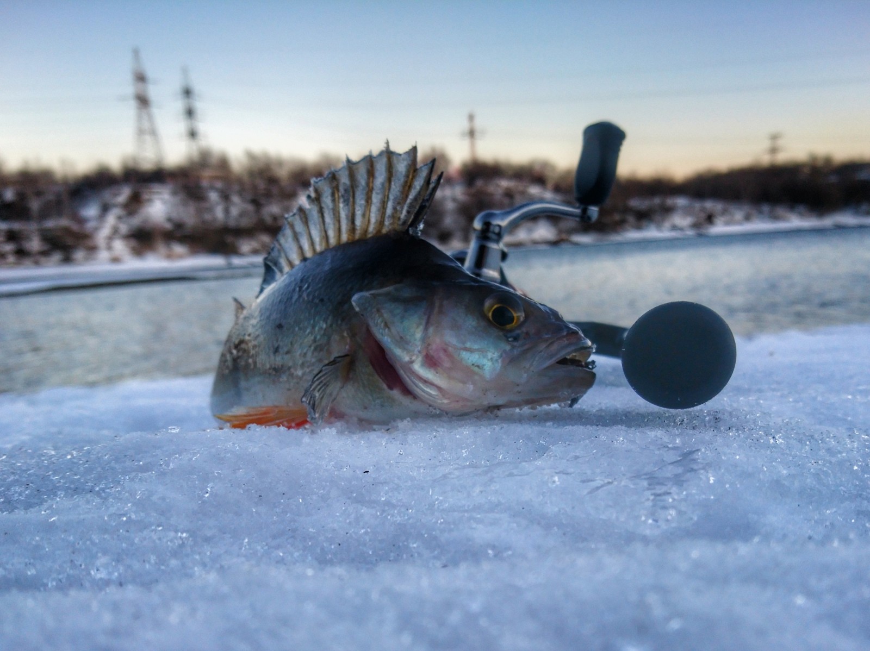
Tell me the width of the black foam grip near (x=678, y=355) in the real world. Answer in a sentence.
It's about 1.3 inches across.
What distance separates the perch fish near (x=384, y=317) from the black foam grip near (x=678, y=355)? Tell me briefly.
roughly 3.5 inches
